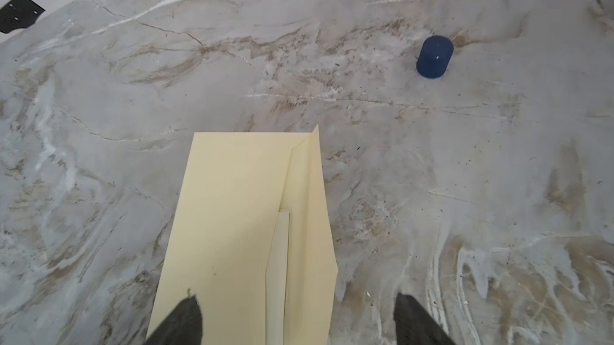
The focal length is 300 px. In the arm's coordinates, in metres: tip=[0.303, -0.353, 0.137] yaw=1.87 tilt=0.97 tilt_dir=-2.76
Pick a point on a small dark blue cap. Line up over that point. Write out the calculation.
Small dark blue cap: at (436, 52)
Going straight down, the gripper lands at: (320, 321)
Offset right in the picture ≈ 0.110 m
Offset up in the picture ≈ 0.186 m
Picture right, in the arm's axes = (cos(yaw), sin(yaw)) = (cos(1.87), sin(1.87)) = (-0.295, 0.956)
Picture up, in the arm's axes = (-sin(yaw), cos(yaw)) = (-0.956, -0.295)
Move = offset right × picture right + offset up × picture up = 0.110 × (-0.295, 0.956) + 0.186 × (-0.956, -0.295) = (-0.210, 0.050) m
New position = tip + move = (0.303, -0.353) + (-0.210, 0.050) = (0.093, -0.303) m
Length of the move = √((-0.210)² + 0.050²) = 0.216 m
Already lined up (within 0.02 m)? 0.216 ≥ 0.02, so no
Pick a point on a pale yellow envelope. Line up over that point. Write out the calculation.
Pale yellow envelope: at (253, 175)
Going straight down, the gripper lands at: (320, 321)
Offset right in the picture ≈ -0.051 m
Offset up in the picture ≈ 0.102 m
Picture right, in the arm's axes = (cos(yaw), sin(yaw)) = (cos(1.87), sin(1.87)) = (-0.295, 0.956)
Picture up, in the arm's axes = (-sin(yaw), cos(yaw)) = (-0.956, -0.295)
Move = offset right × picture right + offset up × picture up = -0.051 × (-0.295, 0.956) + 0.102 × (-0.956, -0.295) = (-0.082, -0.079) m
New position = tip + move = (0.303, -0.353) + (-0.082, -0.079) = (0.221, -0.432) m
Length of the move = √((-0.082)² + (-0.079)²) = 0.114 m
Already lined up (within 0.02 m)? 0.114 ≥ 0.02, so no
